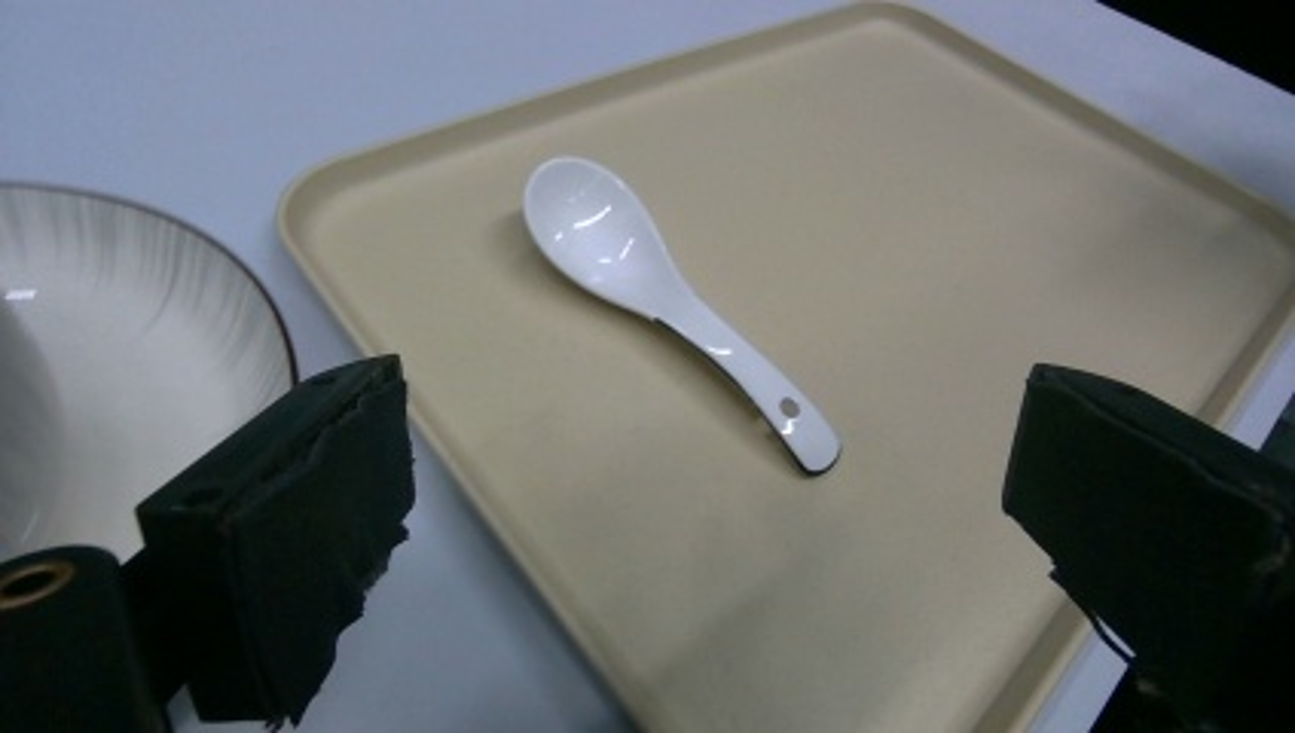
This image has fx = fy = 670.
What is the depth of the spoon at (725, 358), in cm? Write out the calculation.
Real span ~ 13.8 cm
Opposite edges: (536, 169), (831, 465)
Span in the image = sqrt((831 - 536)**2 + (465 - 169)**2) = 418 px
Distance from the camera = focal length * real span / span in the image = 670 * 13.8 / 418 = 22.1 cm
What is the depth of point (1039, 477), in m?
0.080
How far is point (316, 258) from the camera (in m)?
0.219
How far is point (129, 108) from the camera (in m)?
0.256
